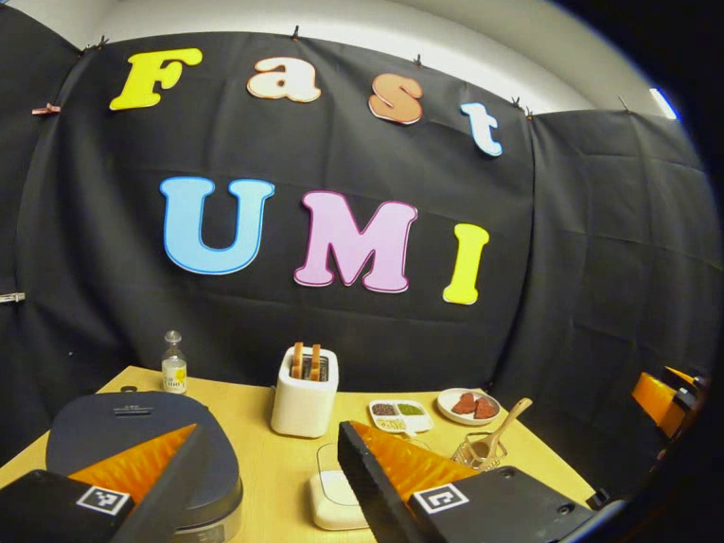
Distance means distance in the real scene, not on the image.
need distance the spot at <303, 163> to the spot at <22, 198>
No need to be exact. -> About 905 mm
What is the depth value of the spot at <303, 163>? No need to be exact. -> About 804 mm
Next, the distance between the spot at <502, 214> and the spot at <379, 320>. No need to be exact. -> About 617 mm
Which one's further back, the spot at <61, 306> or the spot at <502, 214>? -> The spot at <502, 214>
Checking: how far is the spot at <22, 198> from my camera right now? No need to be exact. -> About 436 mm
